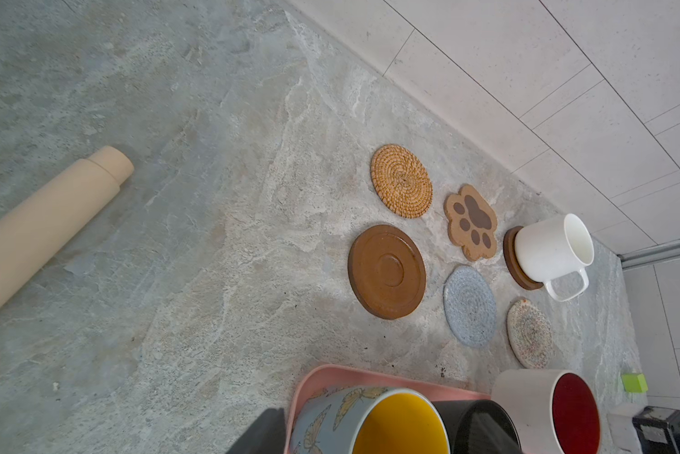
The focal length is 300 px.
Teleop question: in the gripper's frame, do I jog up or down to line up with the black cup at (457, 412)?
down
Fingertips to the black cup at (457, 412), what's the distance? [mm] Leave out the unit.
196
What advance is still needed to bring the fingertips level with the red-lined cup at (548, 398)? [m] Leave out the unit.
0.148
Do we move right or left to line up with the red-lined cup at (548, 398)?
right
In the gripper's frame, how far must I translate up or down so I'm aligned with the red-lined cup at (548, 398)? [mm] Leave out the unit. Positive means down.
177
